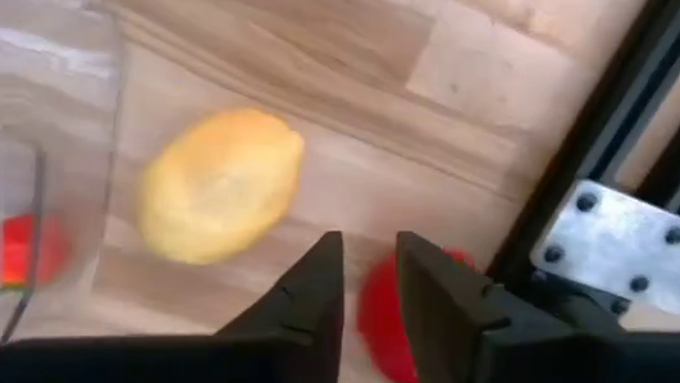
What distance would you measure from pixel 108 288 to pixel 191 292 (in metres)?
0.044

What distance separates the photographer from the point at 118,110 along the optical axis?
19.3 centimetres

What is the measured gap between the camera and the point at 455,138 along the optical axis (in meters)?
0.209

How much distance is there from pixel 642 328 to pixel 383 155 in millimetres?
206

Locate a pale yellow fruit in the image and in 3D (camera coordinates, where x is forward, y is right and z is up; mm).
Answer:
(222, 183), at (153, -44, 3)

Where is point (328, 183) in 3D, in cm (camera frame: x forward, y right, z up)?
(21.3, -0.6, 0.4)

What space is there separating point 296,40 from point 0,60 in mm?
132

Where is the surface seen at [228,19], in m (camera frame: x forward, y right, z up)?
(0.182, -0.050, 0.076)

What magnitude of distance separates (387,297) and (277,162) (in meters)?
0.096

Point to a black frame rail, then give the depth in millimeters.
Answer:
(638, 113), 190 millimeters

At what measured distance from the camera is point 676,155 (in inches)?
8.33

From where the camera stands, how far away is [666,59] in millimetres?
183

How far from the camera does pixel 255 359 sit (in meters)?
0.036

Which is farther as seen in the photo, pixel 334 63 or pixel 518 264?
pixel 518 264

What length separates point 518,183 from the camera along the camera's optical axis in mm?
221

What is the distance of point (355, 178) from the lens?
0.213 m

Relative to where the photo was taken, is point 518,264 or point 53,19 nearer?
point 53,19

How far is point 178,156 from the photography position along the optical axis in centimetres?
15.4

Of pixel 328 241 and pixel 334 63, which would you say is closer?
pixel 328 241
